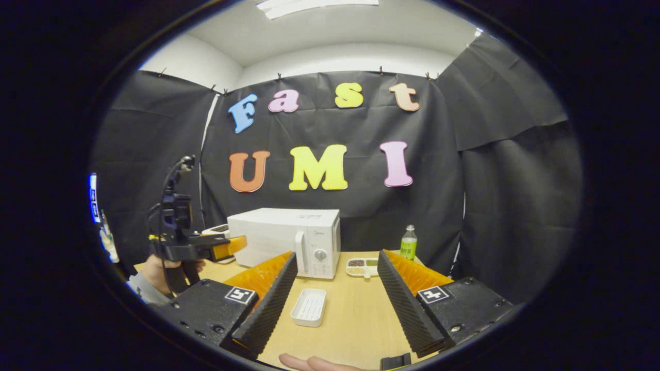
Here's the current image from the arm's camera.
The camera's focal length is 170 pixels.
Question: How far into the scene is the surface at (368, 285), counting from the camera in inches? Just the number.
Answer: 17.9

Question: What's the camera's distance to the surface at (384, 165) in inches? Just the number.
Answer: 33.7

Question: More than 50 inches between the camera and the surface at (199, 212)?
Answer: No.

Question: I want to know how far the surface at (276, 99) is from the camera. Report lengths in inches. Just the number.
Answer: 37.9

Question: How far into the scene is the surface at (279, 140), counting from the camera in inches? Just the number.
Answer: 37.9

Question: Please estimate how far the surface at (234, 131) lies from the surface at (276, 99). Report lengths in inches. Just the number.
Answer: 15.2

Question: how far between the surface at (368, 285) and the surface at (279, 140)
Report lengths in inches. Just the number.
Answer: 38.9

